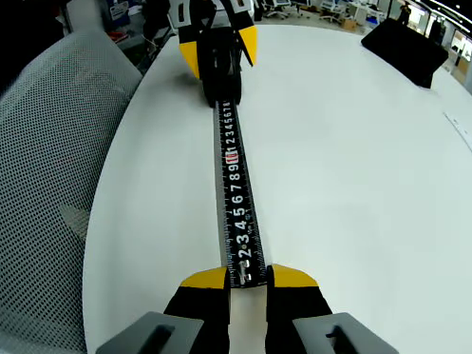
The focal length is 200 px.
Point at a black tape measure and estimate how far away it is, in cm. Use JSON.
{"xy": [245, 263], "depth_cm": 11.7}
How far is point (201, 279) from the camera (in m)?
0.084
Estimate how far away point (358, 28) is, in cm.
286.0
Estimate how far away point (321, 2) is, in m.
2.845
